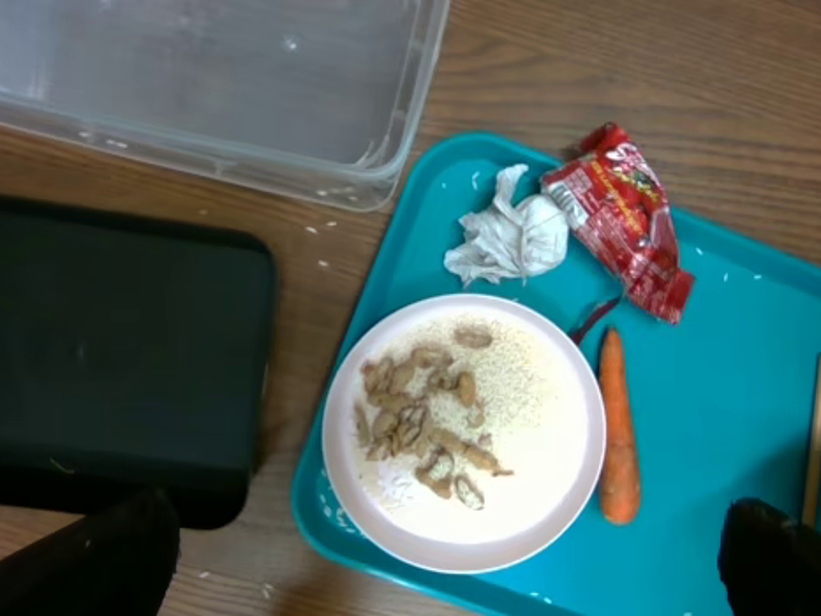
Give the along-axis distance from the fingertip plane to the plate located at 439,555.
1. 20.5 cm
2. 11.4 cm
1
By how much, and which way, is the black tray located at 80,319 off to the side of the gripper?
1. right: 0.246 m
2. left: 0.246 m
2
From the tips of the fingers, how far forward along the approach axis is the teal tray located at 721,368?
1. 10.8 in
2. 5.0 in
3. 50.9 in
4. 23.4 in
1
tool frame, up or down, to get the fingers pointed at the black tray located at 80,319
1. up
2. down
2
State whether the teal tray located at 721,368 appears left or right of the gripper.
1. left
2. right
2
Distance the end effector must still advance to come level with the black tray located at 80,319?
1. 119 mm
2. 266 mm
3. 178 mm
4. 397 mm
2
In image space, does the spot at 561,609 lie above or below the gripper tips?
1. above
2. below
2
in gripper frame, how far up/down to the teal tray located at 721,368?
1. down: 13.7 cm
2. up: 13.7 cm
1
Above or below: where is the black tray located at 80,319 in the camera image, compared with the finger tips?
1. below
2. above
2
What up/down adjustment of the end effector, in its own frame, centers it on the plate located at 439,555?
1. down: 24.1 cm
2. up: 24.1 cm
1
